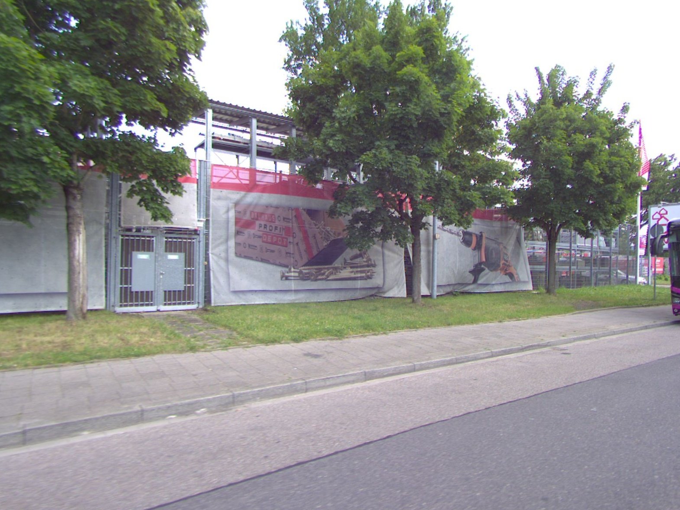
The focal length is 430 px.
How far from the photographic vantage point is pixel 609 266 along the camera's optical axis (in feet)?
91.5

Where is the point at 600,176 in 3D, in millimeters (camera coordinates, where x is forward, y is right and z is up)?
(17286, 10343, 2986)

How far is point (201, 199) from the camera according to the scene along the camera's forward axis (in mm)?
12147

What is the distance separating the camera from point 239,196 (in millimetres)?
12793

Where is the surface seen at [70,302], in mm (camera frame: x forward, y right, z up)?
(8455, -5424, -924)

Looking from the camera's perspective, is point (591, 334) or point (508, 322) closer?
point (591, 334)

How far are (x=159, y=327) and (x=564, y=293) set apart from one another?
52.9ft

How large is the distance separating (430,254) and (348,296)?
4.44 metres

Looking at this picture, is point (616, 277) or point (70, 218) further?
point (616, 277)

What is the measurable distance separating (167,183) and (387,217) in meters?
5.64

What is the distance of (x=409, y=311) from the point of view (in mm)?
11377

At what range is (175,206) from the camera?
37.9 ft

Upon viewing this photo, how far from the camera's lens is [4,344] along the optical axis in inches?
260

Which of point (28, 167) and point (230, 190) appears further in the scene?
point (230, 190)

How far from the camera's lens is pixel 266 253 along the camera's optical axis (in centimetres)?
1312

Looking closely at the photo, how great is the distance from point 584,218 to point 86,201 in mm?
19078

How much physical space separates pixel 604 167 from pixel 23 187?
17.3 m

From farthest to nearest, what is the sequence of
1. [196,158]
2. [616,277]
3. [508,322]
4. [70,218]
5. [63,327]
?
1. [616,277]
2. [196,158]
3. [508,322]
4. [70,218]
5. [63,327]

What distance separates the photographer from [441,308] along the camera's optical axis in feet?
39.3

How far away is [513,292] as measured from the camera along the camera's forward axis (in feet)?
58.6

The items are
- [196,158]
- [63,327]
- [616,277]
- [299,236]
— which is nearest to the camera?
[63,327]

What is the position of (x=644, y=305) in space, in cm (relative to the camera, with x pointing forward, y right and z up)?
(1543, 1079, -172)

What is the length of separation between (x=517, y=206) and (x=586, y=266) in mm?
11338
